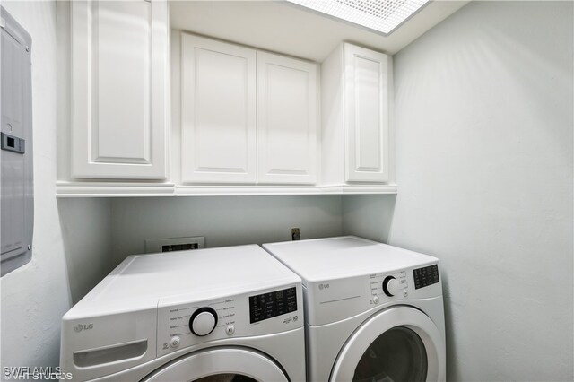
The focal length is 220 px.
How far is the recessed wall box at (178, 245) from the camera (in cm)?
133.1
